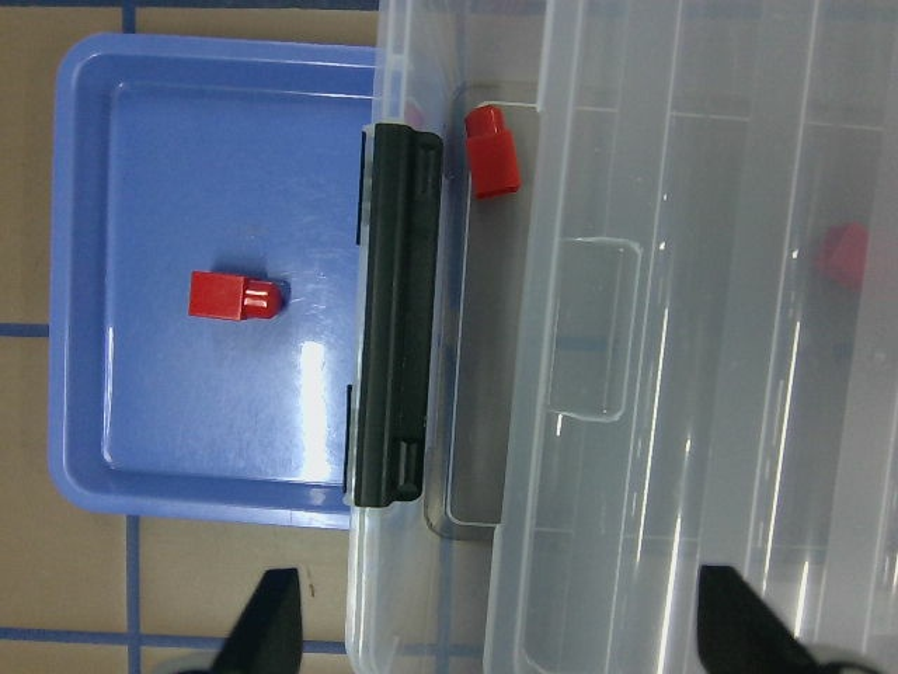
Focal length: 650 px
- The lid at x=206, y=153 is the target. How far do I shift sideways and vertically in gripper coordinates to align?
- 19.0 centimetres left; 15.8 centimetres up.
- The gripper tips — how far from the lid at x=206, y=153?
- 40.8 centimetres.
